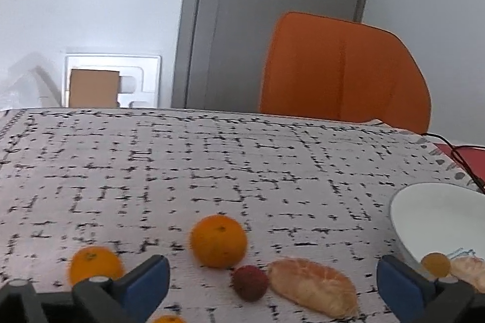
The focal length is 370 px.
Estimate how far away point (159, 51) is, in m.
1.57
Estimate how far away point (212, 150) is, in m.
0.43
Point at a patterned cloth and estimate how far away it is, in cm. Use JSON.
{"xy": [54, 182], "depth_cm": 31.4}
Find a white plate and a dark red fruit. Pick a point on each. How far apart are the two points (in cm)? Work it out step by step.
White plate: pixel (445, 218), depth ≈ 36.6 cm
Dark red fruit: pixel (249, 283), depth ≈ 24.3 cm
Offset across the image ≈ 20.2 cm
Depth offset = 36.6 - 24.3 = 12.3 cm
Distance = √(offset across the image² + depth offset²) = √(20.2² + 12.3²) = 23.7 cm
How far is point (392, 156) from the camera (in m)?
0.52
